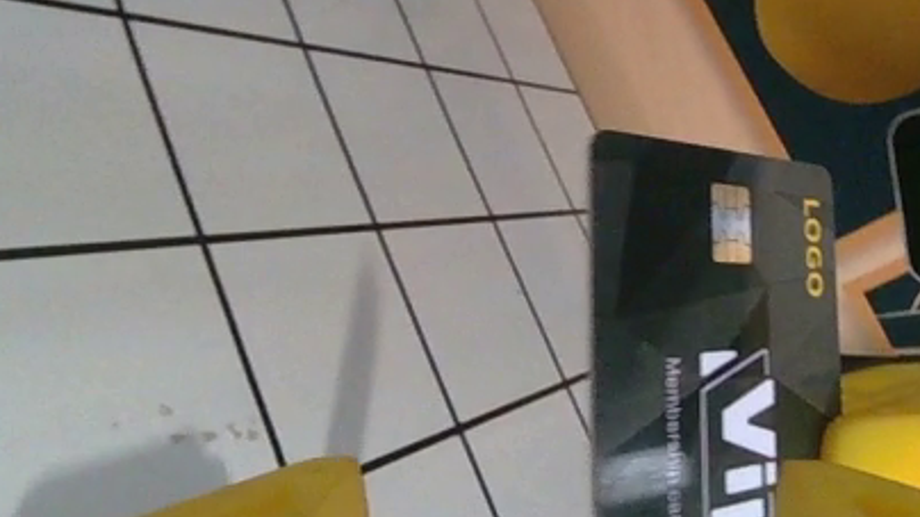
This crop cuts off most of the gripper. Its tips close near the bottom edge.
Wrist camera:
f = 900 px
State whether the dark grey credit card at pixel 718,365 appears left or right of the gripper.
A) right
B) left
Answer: A
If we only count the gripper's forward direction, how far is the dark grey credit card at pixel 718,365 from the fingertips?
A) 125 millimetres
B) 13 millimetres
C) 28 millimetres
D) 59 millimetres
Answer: C
